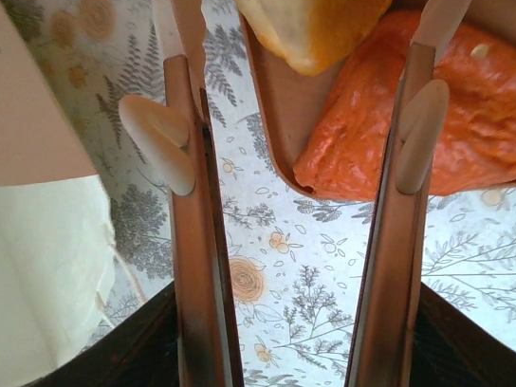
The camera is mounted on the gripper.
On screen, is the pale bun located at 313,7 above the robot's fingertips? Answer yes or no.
Yes.
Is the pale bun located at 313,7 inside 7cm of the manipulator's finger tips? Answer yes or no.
No.
